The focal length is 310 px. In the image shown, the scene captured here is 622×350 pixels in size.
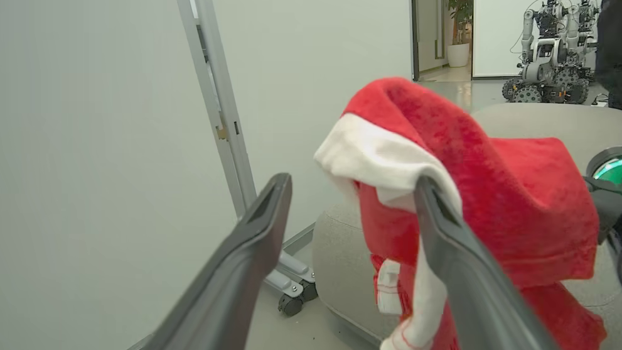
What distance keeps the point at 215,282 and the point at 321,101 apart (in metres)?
1.020

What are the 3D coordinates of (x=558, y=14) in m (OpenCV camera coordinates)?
(2.009, -1.314, 2.223)

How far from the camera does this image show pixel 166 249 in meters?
0.771

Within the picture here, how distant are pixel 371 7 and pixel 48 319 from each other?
4.267 feet

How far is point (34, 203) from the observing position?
0.586 meters

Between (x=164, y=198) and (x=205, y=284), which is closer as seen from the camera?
(x=205, y=284)

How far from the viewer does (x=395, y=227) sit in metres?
0.119

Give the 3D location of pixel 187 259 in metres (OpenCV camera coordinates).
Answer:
(-0.308, 0.212, 0.814)

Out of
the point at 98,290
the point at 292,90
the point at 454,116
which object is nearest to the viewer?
the point at 454,116

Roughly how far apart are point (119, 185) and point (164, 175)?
91 millimetres

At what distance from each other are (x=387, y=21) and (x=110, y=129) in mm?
1077

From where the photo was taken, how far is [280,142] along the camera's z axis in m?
0.960

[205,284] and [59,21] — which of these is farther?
[59,21]

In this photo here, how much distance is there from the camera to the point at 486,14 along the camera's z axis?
141.97 inches

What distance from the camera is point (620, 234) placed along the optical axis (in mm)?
147

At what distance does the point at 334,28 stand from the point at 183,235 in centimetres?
79.5

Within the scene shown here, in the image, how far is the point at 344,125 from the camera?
0.109 meters

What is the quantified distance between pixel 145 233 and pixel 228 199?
21.2 cm

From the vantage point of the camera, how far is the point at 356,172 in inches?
4.10

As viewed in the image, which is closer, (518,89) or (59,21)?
(59,21)

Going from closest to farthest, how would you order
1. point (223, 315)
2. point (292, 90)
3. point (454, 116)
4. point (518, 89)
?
point (223, 315) < point (454, 116) < point (292, 90) < point (518, 89)

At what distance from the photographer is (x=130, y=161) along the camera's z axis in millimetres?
688

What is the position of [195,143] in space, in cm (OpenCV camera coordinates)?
(-27.9, -7.8, 78.1)
